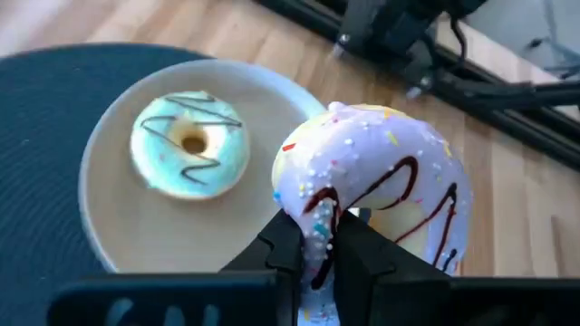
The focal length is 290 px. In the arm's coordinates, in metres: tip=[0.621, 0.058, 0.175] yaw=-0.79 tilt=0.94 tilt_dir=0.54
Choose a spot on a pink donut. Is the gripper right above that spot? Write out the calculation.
Pink donut: at (381, 196)
Going straight down, the gripper lands at: (319, 216)
Offset right in the image ≈ 0.013 m
Offset up in the image ≈ 0.001 m
Image right, in the arm's axes = (cos(yaw), sin(yaw)) = (cos(-0.79), sin(-0.79)) = (0.704, -0.710)
Image up, in the arm's axes = (-sin(yaw), cos(yaw)) = (0.710, 0.704)
Move = offset right * image right + offset up * image up = 0.013 * (0.704, -0.710) + 0.001 * (0.710, 0.704) = (0.010, -0.009) m
New position = tip + move = (0.621, 0.058) + (0.010, -0.009) = (0.631, 0.049) m
Distance to move = sqrt(0.010^2 + (-0.009)^2) = 0.013 m
Lined up (within 0.02 m)? 0.013 < 0.02, so yes
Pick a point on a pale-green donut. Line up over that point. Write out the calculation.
Pale-green donut: at (189, 144)
Going straight down, the gripper lands at: (319, 216)
Offset right in the image ≈ -0.059 m
Offset up in the image ≈ 0.087 m
Image right, in the arm's axes = (cos(yaw), sin(yaw)) = (cos(-0.79), sin(-0.79)) = (0.704, -0.710)
Image up, in the arm's axes = (-sin(yaw), cos(yaw)) = (0.710, 0.704)
Move = offset right * image right + offset up * image up = -0.059 * (0.704, -0.710) + 0.087 * (0.710, 0.704) = (0.020, 0.103) m
New position = tip + move = (0.621, 0.058) + (0.020, 0.103) = (0.641, 0.161) m
Distance to move = sqrt(0.020^2 + 0.103^2) = 0.105 m
Lined up already (within 0.02 m)? 0.105 >= 0.02, so no
